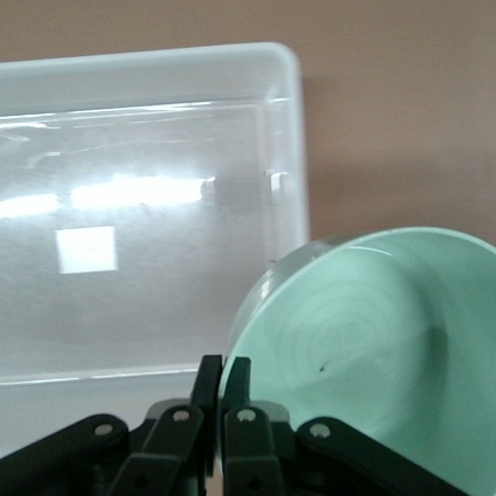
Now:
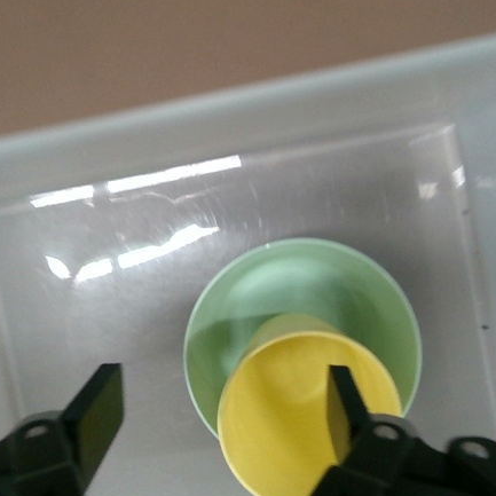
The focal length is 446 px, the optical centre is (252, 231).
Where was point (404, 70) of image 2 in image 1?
[174, 60]
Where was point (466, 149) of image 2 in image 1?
[273, 126]
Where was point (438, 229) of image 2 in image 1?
[246, 184]
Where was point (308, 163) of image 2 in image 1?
[154, 121]
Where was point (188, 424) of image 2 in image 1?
[44, 309]
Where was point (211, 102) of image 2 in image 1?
[39, 65]
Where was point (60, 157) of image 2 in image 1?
out of view
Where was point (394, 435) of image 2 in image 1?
on the gripper
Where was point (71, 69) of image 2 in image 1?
out of view
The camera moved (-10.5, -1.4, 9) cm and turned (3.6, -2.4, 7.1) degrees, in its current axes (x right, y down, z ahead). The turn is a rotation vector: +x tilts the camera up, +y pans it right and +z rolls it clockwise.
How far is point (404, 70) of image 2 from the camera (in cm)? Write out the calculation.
Match in image 1: (174, 60)
Lens distortion: small
With the camera's turn undone = (174, 60) rotated by (-3.6, 2.4, -7.1) degrees = (176, 102)
Disparity in x = 176 - 404 = -228 px
Pixels from centre = 176 - 252 = -76 px
Depth = (focal length * move right - pixels from centre * move ahead) / disparity = (446 * (-10.5) - (-76) * 9) / (-228) = (-4683 - (-684)) / (-228) = -3999 / (-228) = 17.5 cm
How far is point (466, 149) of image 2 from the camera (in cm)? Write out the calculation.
Match in image 1: (273, 126)
Lens distortion: small
With the camera's turn undone = (273, 126) rotated by (-3.6, 2.4, -7.1) degrees = (280, 152)
Disparity in x = 280 - 466 = -186 px
Pixels from centre = 280 - 252 = 28 px
Depth = (focal length * move right - pixels from centre * move ahead) / disparity = (446 * (-10.5) - 28 * 9) / (-186) = (-4683 - 252) / (-186) = -4935 / (-186) = 26.5 cm
